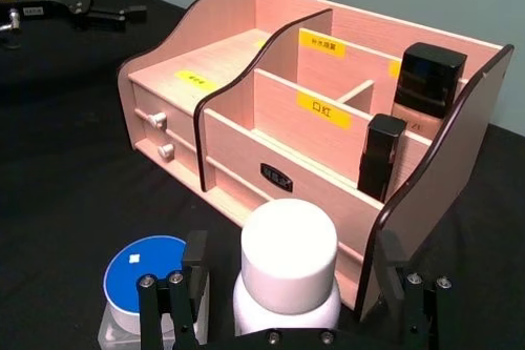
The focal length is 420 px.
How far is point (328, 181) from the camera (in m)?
0.253
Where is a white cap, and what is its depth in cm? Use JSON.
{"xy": [290, 240], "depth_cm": 14.6}
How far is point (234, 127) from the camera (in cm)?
30.1
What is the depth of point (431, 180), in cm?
26.4
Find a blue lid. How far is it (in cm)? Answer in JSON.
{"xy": [154, 254], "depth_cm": 24.8}
